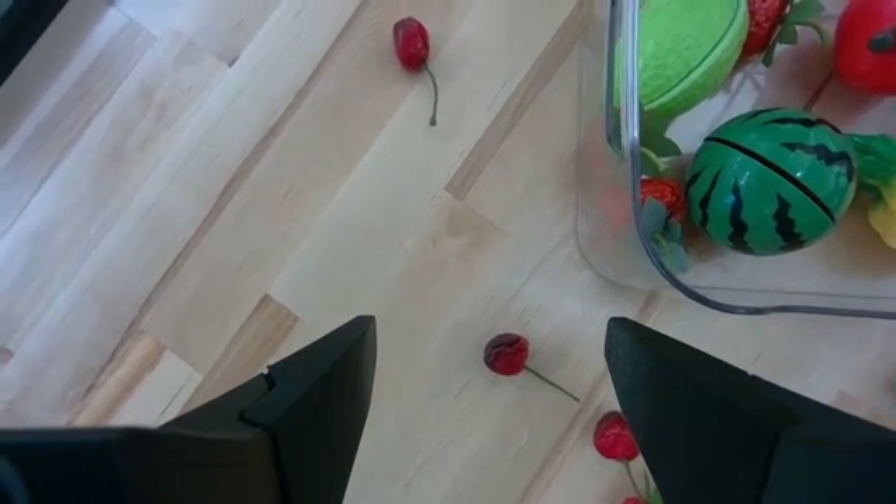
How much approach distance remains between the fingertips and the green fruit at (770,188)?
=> about 7.7 centimeters
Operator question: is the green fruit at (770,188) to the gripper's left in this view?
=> no
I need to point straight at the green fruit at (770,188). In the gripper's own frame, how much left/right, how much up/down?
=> right: 11.4 centimeters / up: 2.1 centimeters
